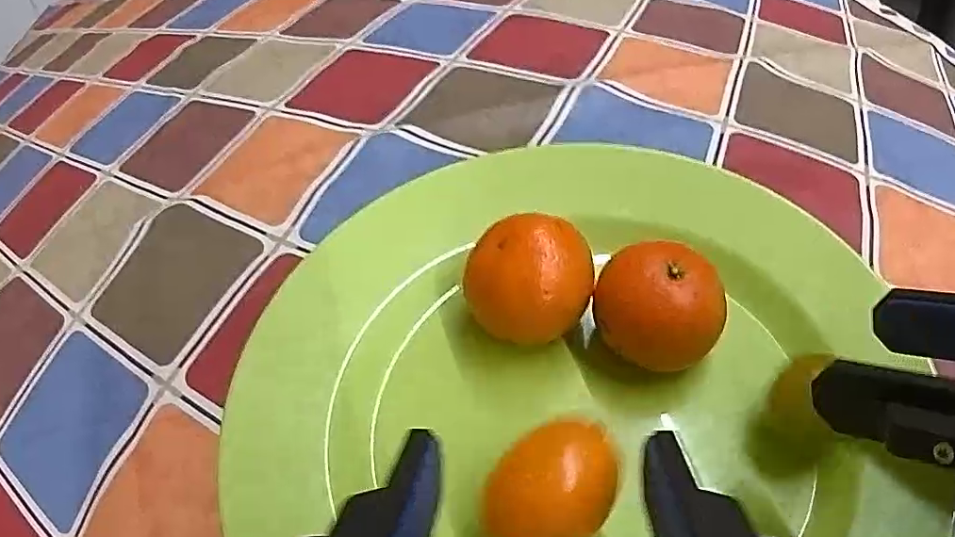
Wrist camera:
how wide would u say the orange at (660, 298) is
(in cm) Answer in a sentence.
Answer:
The breadth of the orange at (660, 298) is about 3.9 centimetres.
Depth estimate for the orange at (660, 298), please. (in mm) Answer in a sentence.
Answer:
The orange at (660, 298) sits 160 millimetres from the camera.
